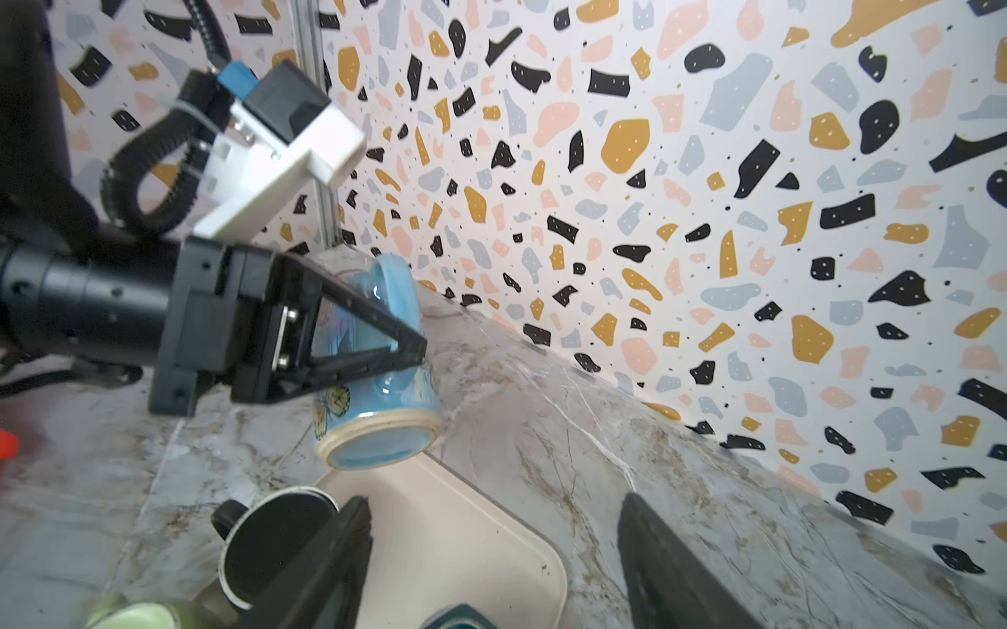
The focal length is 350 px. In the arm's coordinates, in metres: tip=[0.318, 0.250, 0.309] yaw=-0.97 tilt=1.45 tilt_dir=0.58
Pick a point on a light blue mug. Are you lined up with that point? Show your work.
Light blue mug: pixel (381, 403)
Going straight down, the gripper lands: below the image
Offset right in the image ≈ -0.054 m
Offset up in the image ≈ 0.094 m
Image right, in the arm's axes = (cos(yaw), sin(yaw)) = (cos(-0.97), sin(-0.97)) = (0.565, -0.825)
Image up, in the arm's axes = (-sin(yaw), cos(yaw)) = (0.825, 0.565)
Move = offset right × image right + offset up × image up = -0.054 × (0.565, -0.825) + 0.094 × (0.825, 0.565) = (0.047, 0.098) m
New position = tip + move = (0.318, 0.250) + (0.047, 0.098) = (0.365, 0.348) m
Distance to move = √(0.047² + 0.098²) = 0.109 m
Lined up (within 0.02 m)? 0.109 ≥ 0.02, so no
